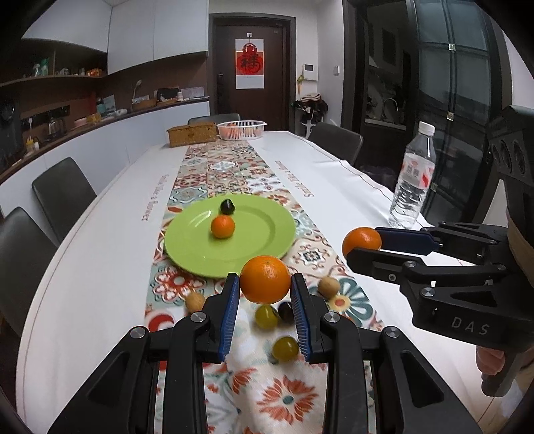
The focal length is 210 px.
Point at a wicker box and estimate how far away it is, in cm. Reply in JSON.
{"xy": [204, 131], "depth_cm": 93.0}
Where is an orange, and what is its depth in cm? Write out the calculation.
Position in the image: (266, 277)
Edge pixels: (264, 255), (264, 304)
Size in the image = 304 - 255 = 49 px
Physical size: about 2.9 cm
Distance = focal length * physical size / size in the image = 210 * 2.9 / 49 = 12.4 cm
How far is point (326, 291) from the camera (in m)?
0.23
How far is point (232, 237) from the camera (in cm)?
33.5
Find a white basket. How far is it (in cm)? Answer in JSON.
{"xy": [234, 130], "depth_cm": 91.0}
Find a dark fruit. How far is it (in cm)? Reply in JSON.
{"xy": [227, 207], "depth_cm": 37.9}
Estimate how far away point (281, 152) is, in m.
0.77
